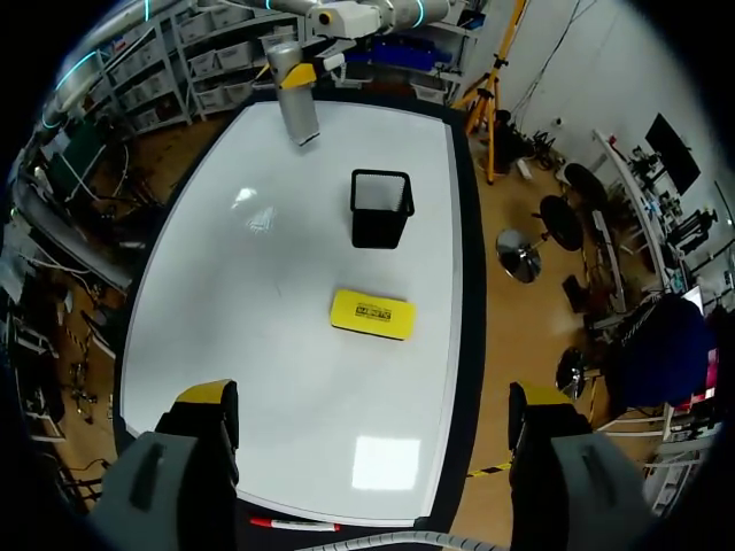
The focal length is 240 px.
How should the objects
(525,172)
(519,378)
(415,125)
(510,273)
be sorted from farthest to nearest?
(525,172), (510,273), (519,378), (415,125)

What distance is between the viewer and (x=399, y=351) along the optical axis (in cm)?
32.6

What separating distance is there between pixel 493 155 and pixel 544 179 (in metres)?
0.847

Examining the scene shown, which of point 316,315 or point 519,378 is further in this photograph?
point 519,378

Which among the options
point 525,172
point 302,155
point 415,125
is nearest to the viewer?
point 302,155

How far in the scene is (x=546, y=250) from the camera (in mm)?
1420

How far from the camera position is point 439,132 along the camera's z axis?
1.678ft

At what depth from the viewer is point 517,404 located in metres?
0.072

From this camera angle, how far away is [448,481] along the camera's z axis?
262 mm

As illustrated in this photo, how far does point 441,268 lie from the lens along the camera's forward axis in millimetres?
377

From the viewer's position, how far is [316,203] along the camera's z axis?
399mm

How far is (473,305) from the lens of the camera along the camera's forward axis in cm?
36.6

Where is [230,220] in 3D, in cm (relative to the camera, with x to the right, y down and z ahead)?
(-25.9, -10.9, 37.3)

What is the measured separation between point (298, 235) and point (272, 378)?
0.222m

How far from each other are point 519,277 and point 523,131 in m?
1.860

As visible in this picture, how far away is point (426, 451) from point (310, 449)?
16.3 centimetres

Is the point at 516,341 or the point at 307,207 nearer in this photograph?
the point at 307,207

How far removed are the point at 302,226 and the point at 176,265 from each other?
255 millimetres

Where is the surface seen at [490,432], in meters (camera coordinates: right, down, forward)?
(0.618, 0.795, 0.983)

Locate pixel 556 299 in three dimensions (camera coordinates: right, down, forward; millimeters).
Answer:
(1235, 121, 1294)

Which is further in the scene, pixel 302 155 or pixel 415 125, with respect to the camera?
pixel 415 125

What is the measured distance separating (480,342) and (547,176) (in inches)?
93.51

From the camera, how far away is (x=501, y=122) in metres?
1.456
